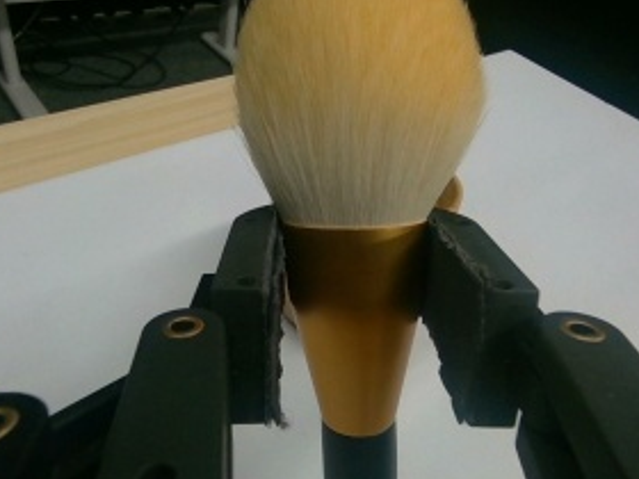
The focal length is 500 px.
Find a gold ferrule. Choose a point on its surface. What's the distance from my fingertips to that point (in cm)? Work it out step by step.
Where the fingertips would meet: pixel (350, 249), depth ≈ 11.4 cm
Gold ferrule: pixel (352, 268), depth ≈ 8.6 cm
Forward = object depth - fingertip depth = 8.6 - 11.4 = -2.8 cm
Right of the fingertips ≈ -0.2 cm
Down from the fingertips ≈ 0.1 cm
Total distance = √(forward² + right² + down²) = √((-2.8)² + (-0.2)² + 0.1²) = 2.8 cm
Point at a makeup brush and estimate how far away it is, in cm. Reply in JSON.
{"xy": [359, 67], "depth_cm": 7.5}
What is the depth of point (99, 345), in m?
0.224
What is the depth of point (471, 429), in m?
0.229
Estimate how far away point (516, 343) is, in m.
0.070
